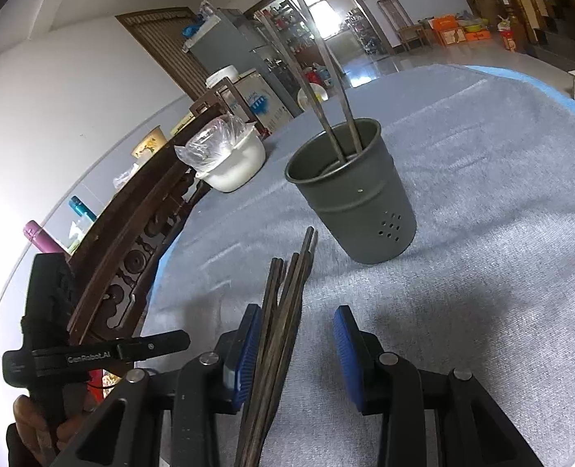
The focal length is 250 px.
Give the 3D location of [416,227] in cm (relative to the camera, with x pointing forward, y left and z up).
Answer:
(20.1, -11.3, 0.6)

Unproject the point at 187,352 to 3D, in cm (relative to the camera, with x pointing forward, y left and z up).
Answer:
(27.2, 12.6, -14.6)

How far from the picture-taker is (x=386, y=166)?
158 mm

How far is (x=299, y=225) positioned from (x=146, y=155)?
719mm

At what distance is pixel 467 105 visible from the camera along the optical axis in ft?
0.867

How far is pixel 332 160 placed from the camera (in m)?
0.211

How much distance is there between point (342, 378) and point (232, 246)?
0.889 ft

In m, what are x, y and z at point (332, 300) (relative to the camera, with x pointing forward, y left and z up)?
(0.206, -0.038, -0.056)

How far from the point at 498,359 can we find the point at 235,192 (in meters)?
0.534

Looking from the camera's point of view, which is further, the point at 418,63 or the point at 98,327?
the point at 418,63

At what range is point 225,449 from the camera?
5.91 inches

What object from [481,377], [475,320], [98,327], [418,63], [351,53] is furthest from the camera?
[351,53]

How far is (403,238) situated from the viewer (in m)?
0.187

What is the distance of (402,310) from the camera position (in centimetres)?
16.1

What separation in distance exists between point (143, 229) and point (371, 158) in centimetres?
58.6

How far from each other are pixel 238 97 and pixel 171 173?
104.1 centimetres

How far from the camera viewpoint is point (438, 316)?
0.141 meters

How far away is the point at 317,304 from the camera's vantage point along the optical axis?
0.212 m

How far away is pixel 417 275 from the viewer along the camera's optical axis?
17.1cm

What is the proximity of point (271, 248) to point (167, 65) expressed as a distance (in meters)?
2.746

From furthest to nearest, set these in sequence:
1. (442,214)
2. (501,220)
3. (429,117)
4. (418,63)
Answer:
(418,63)
(429,117)
(442,214)
(501,220)

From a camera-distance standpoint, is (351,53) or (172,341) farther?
(351,53)

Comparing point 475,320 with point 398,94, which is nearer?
point 475,320
